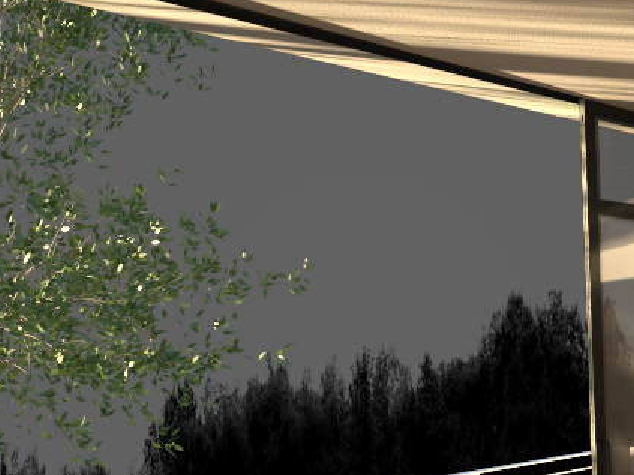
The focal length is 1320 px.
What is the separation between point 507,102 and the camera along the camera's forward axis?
21.4ft

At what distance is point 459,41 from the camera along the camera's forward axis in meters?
4.35

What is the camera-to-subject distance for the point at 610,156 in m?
5.85

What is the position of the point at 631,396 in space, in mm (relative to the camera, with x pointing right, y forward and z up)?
(1415, 5843, -717)

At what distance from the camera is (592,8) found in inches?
134

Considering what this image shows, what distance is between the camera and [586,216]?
223 inches

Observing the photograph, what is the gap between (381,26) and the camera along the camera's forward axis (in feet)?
13.8

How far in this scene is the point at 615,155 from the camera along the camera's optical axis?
5.88m

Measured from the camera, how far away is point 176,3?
13.5 feet

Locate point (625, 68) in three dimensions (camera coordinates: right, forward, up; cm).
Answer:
(107, 453, 59)

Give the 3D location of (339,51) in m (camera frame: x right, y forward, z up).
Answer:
(0.09, 5.10, 0.70)

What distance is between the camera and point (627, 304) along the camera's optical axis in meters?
5.87
